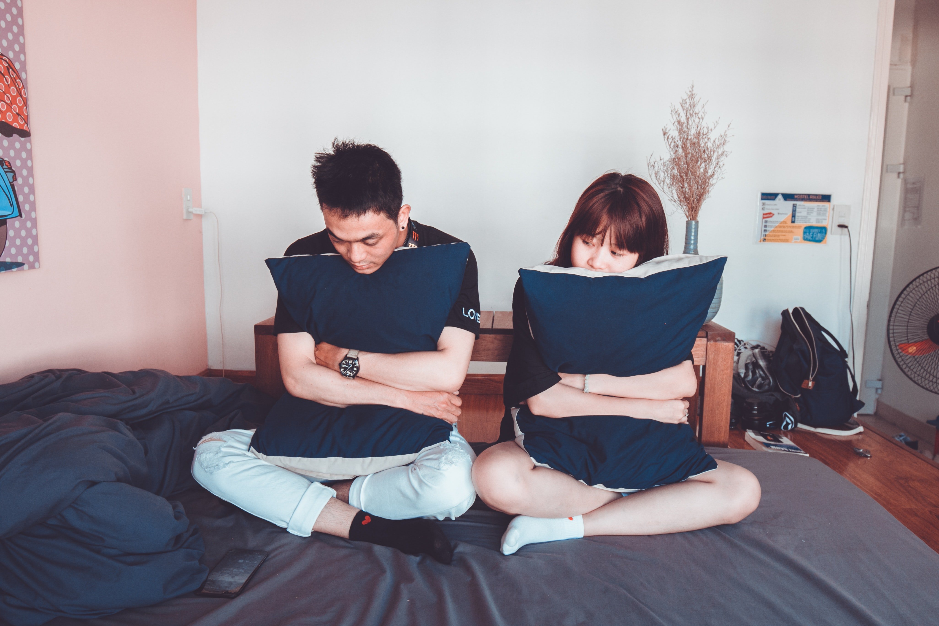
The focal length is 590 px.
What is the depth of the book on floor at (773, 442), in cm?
251.6
